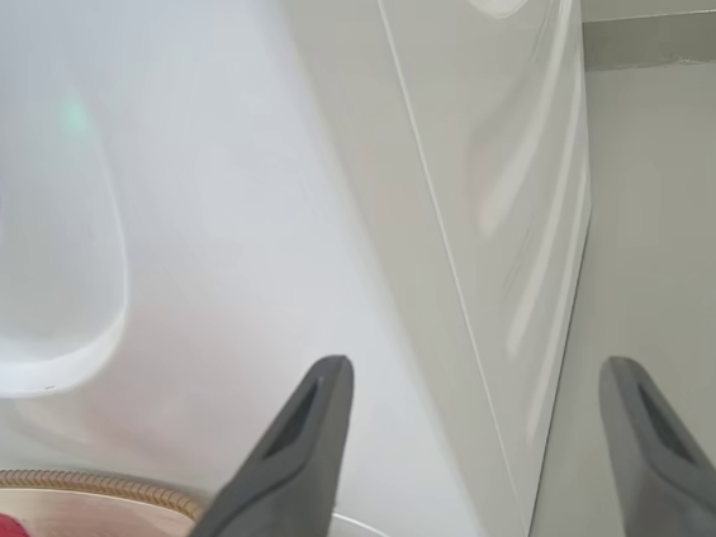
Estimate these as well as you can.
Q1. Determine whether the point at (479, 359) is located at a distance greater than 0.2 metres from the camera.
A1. yes

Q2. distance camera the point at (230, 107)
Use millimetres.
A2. 161

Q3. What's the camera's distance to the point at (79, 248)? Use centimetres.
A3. 26.9

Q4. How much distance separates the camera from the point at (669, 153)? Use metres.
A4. 0.649

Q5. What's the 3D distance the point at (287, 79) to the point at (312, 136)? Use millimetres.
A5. 16

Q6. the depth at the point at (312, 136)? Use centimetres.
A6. 15.9

